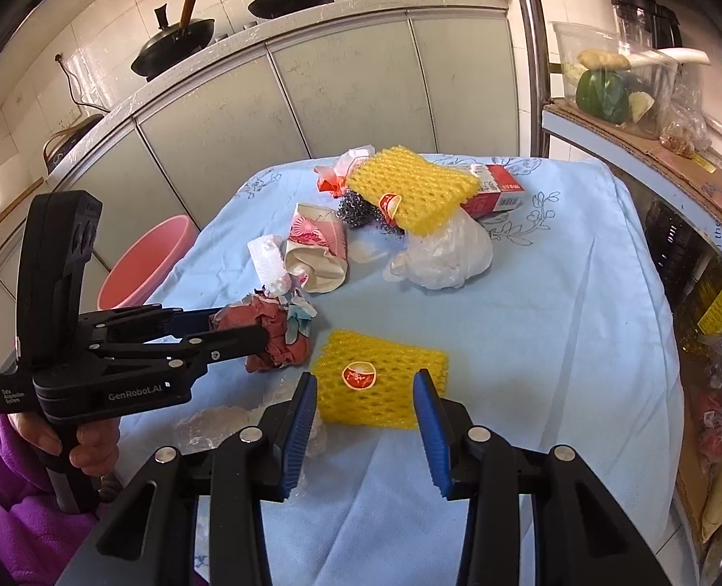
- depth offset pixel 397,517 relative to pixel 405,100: -61.5cm
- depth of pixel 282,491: 6.1cm
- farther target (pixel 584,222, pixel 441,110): Pixel 441,110
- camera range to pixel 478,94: 76.0cm
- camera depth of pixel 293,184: 39.1cm
